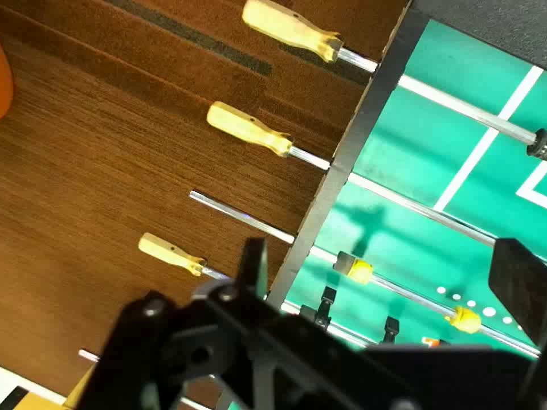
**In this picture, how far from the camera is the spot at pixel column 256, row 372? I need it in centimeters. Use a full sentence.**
Relative to the camera, the spot at pixel column 256, row 372 sits at a depth of 9.8 cm.

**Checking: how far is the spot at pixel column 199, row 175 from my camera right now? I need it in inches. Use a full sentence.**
Seen from the camera, the spot at pixel column 199, row 175 lies at a depth of 67.4 in.

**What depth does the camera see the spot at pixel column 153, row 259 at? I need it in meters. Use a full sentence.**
The spot at pixel column 153, row 259 lies at roughly 2.045 m from the camera.

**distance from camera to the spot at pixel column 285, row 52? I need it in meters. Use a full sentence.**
Measured from the camera, the spot at pixel column 285, row 52 is 1.353 m away.

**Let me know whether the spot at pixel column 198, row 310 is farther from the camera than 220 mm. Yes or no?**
no

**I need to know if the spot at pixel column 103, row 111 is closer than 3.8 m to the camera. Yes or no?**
yes

